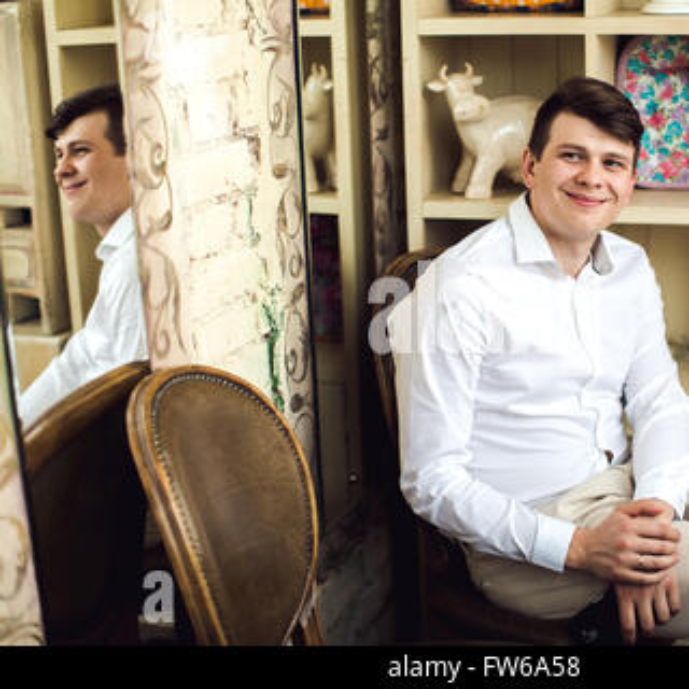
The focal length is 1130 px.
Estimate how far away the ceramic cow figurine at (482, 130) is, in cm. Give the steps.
Endpoints: (469, 63), (469, 198)
Physical span ≈ 29.4 cm
Span in the image = 198 − 63 = 135 px
Depth = focal length × physical span ÷ span in the image = 1130 × 29.4 ÷ 135 = 246.1 cm
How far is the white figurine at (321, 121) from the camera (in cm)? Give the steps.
Endpoints: (316, 64), (319, 192)
Physical span ≈ 26.1 cm
Span in the image = √((319 − 316)² + (192 − 64)²) = 128 px
Depth = focal length × physical span ÷ span in the image = 1130 × 26.1 ÷ 128 = 230.4 cm
